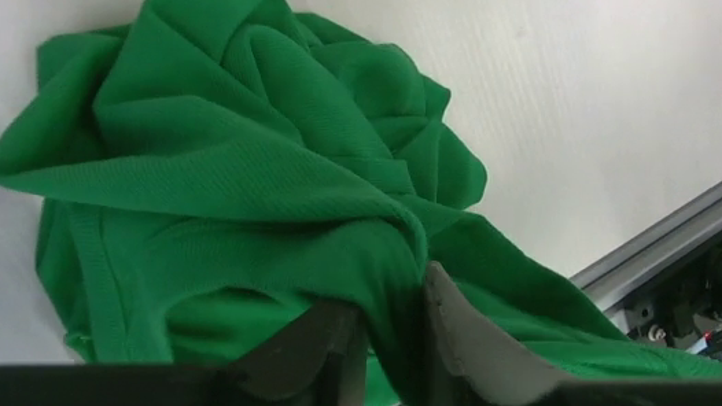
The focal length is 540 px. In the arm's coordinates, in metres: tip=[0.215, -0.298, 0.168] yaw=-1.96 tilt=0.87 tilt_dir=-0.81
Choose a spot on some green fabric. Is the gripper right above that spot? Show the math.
Green fabric: at (239, 161)
Spot straight below the gripper: (272, 218)
Offset right in the image ≈ -0.037 m
Offset up in the image ≈ 0.032 m
Image right, in the arm's axes = (cos(yaw), sin(yaw)) = (cos(-1.96), sin(-1.96)) = (-0.379, -0.925)
Image up, in the arm's axes = (-sin(yaw), cos(yaw)) = (0.925, -0.379)
Move = offset right × image right + offset up × image up = -0.037 × (-0.379, -0.925) + 0.032 × (0.925, -0.379) = (0.044, 0.022) m
New position = tip + move = (0.215, -0.298) + (0.044, 0.022) = (0.259, -0.276) m
Distance to move = √(0.044² + 0.022²) = 0.049 m
Lined up (within 0.02 m)? 0.049 ≥ 0.02, so no
